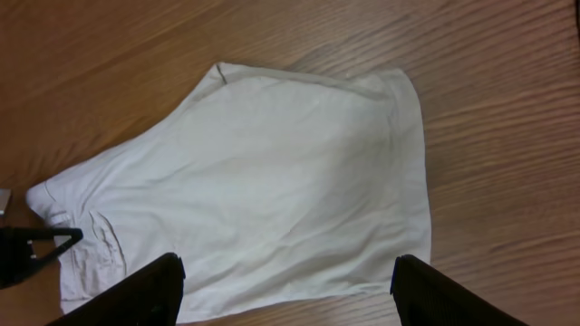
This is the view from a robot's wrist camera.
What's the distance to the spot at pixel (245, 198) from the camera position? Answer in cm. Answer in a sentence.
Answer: The depth of the spot at pixel (245, 198) is 40.0 centimeters.
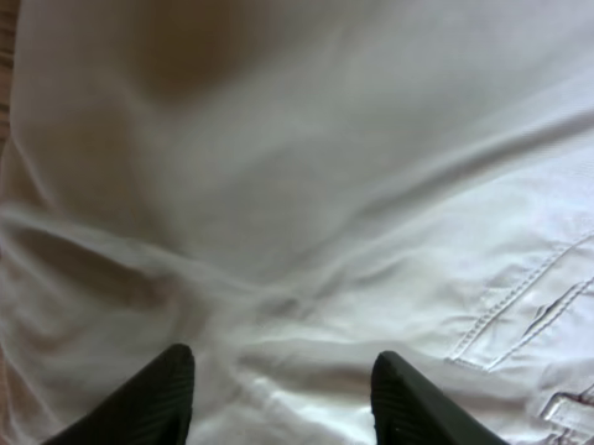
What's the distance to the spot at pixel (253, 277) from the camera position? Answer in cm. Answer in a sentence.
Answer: The depth of the spot at pixel (253, 277) is 15.0 centimeters.
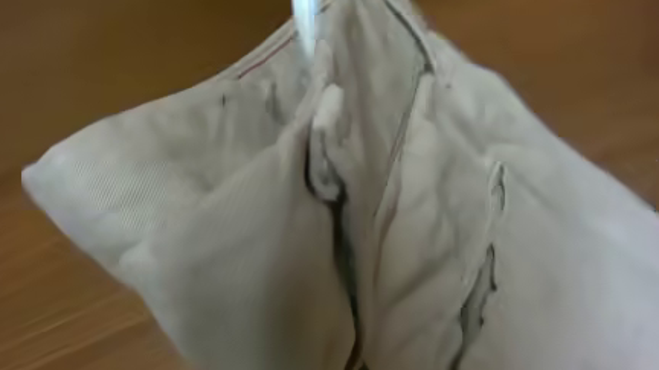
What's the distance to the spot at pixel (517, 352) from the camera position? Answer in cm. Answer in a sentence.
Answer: The depth of the spot at pixel (517, 352) is 21.2 centimeters.
